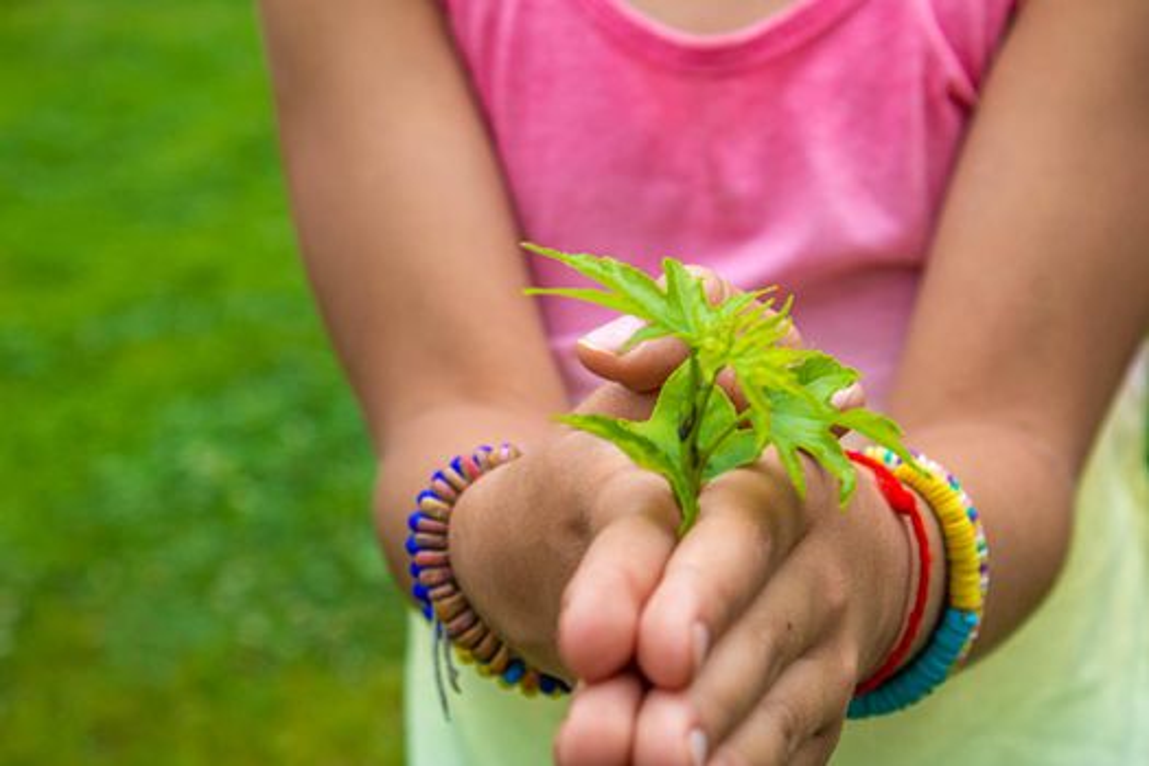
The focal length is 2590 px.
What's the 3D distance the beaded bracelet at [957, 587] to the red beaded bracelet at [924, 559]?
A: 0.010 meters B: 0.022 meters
B: 0.022 meters
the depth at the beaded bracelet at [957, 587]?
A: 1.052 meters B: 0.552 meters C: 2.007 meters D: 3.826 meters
B: 0.552 meters
